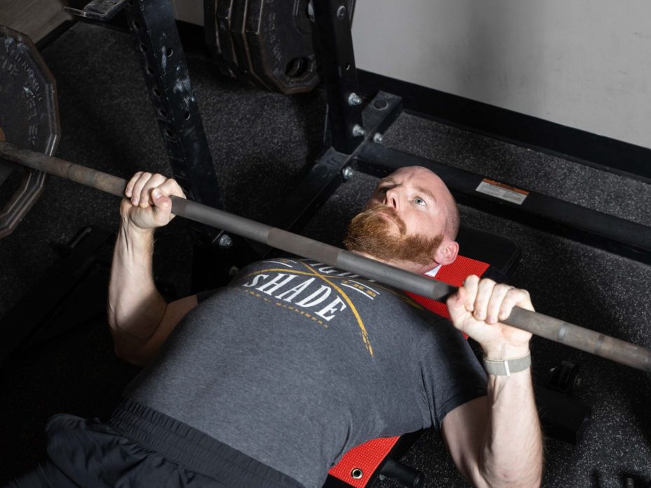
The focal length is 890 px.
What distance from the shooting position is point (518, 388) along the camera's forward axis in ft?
4.74

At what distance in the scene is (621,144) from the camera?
2632 millimetres

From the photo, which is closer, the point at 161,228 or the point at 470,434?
the point at 470,434

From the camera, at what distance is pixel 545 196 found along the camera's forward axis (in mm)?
2572

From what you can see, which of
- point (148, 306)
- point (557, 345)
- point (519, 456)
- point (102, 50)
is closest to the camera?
point (519, 456)

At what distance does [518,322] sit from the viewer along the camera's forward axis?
1.32 m

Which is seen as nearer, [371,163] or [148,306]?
[148,306]

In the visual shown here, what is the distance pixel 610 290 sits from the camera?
2.38 meters

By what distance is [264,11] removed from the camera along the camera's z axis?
7.47 feet

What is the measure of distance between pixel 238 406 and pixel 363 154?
4.59ft

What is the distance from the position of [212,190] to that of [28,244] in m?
0.76

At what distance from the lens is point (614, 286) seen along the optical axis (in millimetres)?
2387

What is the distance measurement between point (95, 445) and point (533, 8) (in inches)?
65.4

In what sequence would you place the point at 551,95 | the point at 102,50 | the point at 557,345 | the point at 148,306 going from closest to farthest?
the point at 148,306
the point at 557,345
the point at 551,95
the point at 102,50

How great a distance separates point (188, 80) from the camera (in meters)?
2.06

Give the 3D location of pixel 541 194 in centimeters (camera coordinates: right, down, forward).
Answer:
(63, -15, 259)

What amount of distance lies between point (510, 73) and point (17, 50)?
1424 millimetres

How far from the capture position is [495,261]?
2177mm

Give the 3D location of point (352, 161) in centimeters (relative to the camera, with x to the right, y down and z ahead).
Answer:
(8, -26, 280)

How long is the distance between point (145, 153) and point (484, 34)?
1.16m

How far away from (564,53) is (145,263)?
4.49 feet

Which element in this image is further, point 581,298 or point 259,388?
point 581,298

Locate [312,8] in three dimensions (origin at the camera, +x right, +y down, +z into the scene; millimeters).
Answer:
(-35, -632, 2418)
